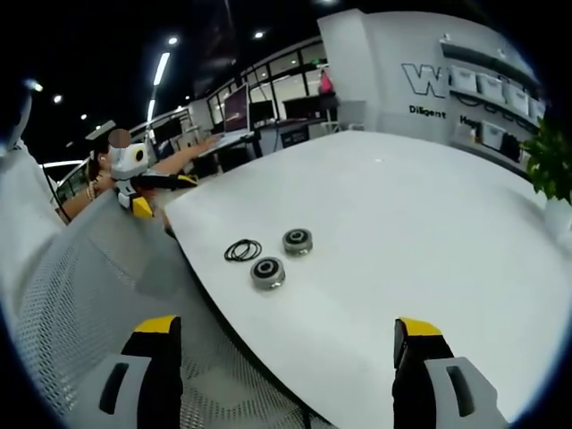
Of the point at (290, 89) and the point at (383, 307), the shallower in depth is the point at (383, 307).
The point at (335, 285) and the point at (383, 307) are 6 cm apart.
Between the point at (290, 89) and the point at (351, 133), the distance is 329 cm.
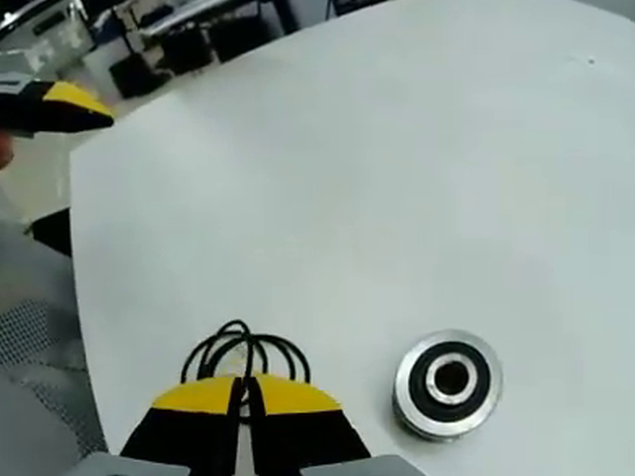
Of the point at (478, 300) and the point at (164, 107), the shallower in depth is the point at (478, 300).
The point at (478, 300) and the point at (417, 282) are 3 cm apart.
Between the point at (417, 12) and the point at (164, 107), the distance is 48 cm.
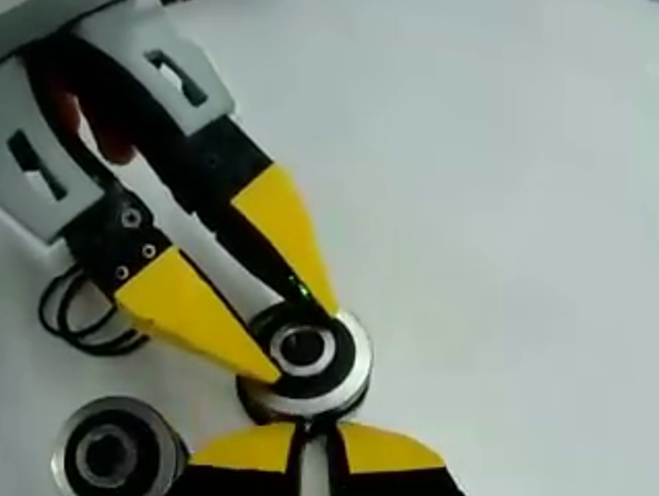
Of the point at (93, 445) and the point at (544, 170), the shallower in depth is the point at (93, 445).
The point at (544, 170) and the point at (172, 360) are 21 cm apart.
Between the point at (600, 178) and the point at (118, 391), the distance is 26 cm.
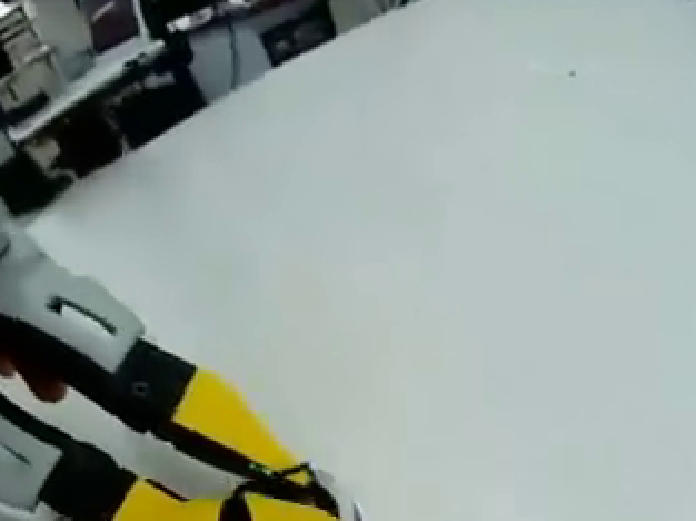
Of the point at (281, 473) and the point at (619, 252), the shallower in depth is the point at (281, 473).
The point at (390, 408) and the point at (281, 473) are 7 cm apart.
Between the point at (619, 252) and the point at (332, 312), the distance is 16 cm.
